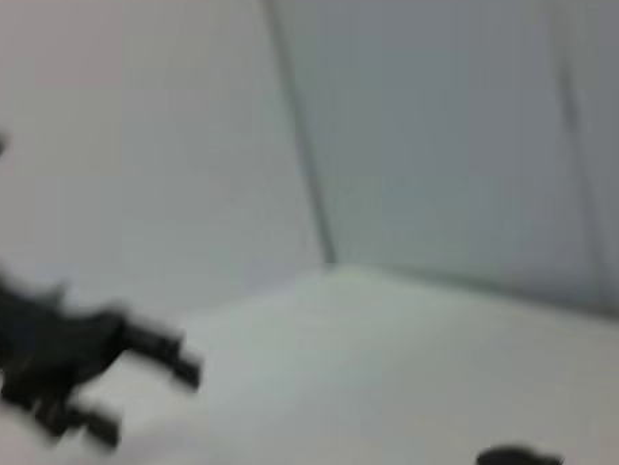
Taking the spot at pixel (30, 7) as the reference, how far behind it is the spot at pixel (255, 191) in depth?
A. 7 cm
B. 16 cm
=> B.
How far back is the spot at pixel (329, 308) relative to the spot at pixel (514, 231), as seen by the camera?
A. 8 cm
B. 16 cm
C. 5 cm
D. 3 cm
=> B.
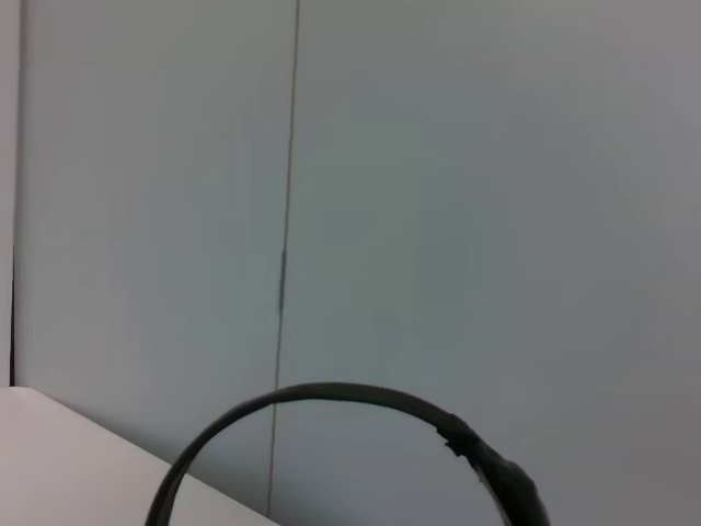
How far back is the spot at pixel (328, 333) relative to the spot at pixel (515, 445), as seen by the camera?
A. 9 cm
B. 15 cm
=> A.
